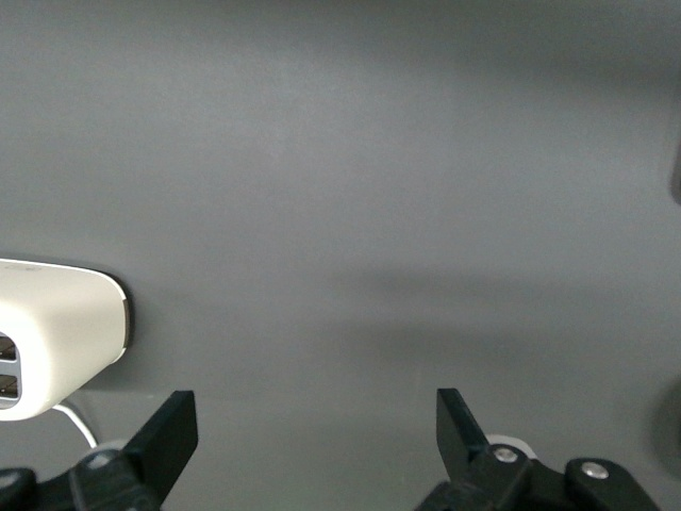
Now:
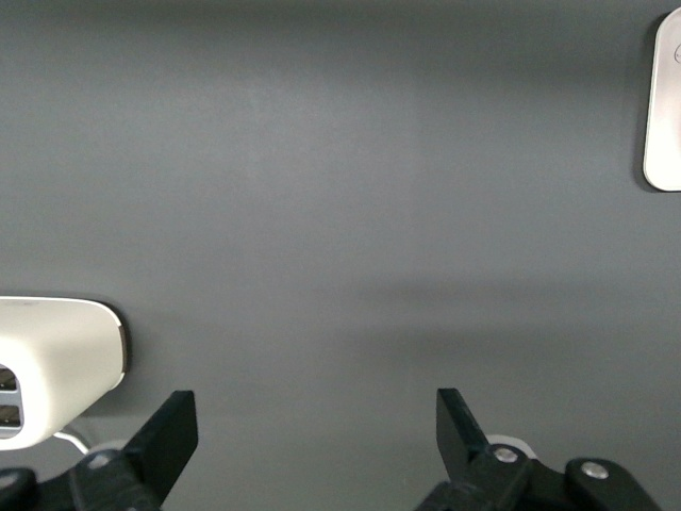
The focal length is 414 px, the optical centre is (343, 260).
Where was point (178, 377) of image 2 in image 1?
[180, 357]
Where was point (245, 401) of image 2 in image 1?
[247, 387]
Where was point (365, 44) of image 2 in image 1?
[407, 24]
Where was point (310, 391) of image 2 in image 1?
[315, 381]
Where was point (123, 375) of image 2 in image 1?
[124, 350]
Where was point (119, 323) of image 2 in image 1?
[124, 296]
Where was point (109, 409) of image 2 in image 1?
[106, 383]
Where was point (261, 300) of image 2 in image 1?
[273, 285]
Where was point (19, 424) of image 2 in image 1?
[17, 395]
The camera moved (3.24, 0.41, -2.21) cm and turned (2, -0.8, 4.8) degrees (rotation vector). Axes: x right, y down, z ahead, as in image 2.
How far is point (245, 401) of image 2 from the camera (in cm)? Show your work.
Match in image 1: (247, 387)
Lens distortion: small
Without the rotation = (247, 387) rotated by (-2, 0.8, -4.8) degrees = (264, 410)
Shift in x = 264 - 245 = 19 px
Pixels from centre = 264 - 343 = -79 px
Depth = (focal length × move right - pixels from centre × move ahead) / shift = (414 × 3.24 - (-79) × (-2.21)) / 19 = (1341.36 - 174.59) / 19 = 1166.77 / 19 = 61.4 cm
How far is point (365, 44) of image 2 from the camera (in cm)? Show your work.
Match in image 1: (407, 24)
Lens distortion: small
Without the rotation = (407, 24) rotated by (-2, 0.8, -4.8) degrees = (393, 38)
Shift in x = 393 - 365 = 28 px
Pixels from centre = 393 - 343 = 50 px
Depth = (focal length × move right - pixels from centre × move ahead) / shift = (414 × 3.24 - 50 × (-2.21)) / 28 = (1341.36 - (-110.5)) / 28 = 1451.86 / 28 = 51.9 cm
